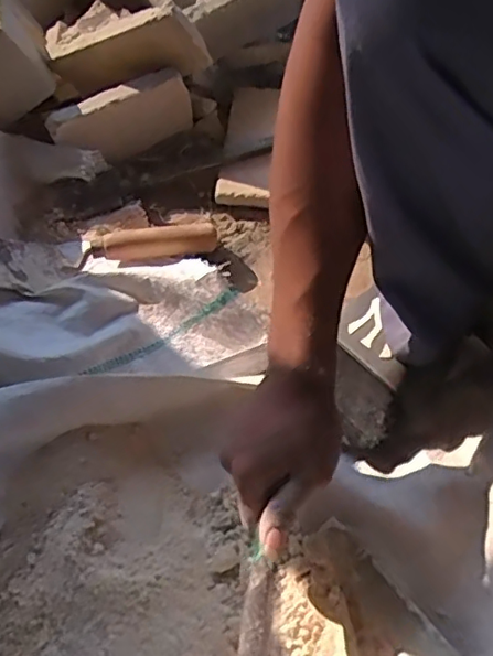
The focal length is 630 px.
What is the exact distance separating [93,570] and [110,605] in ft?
0.095

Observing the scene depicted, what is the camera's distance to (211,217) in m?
0.726

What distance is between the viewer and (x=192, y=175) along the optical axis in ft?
2.439

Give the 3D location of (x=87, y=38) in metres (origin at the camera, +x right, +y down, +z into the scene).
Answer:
(-0.196, -0.359, 0.732)

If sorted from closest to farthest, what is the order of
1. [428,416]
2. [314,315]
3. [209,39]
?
[314,315] < [428,416] < [209,39]

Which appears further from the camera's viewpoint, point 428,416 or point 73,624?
point 428,416

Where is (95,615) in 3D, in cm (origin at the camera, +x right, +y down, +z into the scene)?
(-11.4, 21.5, 48.6)

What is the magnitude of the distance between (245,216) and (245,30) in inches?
11.80

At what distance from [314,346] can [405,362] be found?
0.115m

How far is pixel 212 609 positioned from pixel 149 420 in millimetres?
161

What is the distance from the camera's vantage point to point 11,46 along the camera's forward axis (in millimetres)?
702

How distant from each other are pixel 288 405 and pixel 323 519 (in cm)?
13.0

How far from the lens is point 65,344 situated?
58.5cm

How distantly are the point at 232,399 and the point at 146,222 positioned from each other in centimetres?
25.5

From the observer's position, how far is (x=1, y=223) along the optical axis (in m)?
0.695

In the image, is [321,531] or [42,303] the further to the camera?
[42,303]

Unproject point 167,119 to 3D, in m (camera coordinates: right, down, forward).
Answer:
(-0.103, -0.271, 0.785)

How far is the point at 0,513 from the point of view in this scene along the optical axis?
525 millimetres

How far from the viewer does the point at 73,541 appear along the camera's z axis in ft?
1.669

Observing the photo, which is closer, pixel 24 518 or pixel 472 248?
pixel 472 248

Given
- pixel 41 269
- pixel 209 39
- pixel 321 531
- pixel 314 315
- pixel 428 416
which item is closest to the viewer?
pixel 314 315

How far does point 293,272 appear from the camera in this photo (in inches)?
17.71

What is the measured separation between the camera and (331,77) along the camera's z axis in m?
0.398
